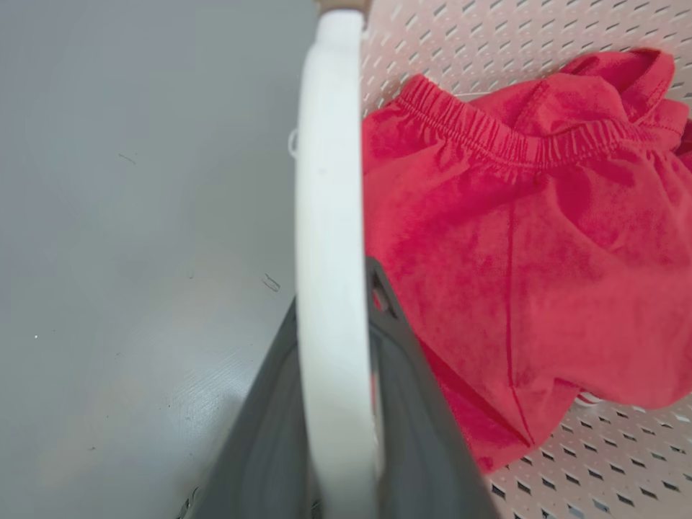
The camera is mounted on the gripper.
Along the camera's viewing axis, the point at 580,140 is 6 inches out.
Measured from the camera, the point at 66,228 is 10 inches away.
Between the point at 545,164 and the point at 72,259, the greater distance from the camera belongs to the point at 72,259.
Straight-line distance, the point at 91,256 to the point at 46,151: 4 inches.
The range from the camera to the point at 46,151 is 10 inches.
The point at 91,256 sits 10 inches from the camera.
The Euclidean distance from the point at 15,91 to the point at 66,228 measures 5 inches.
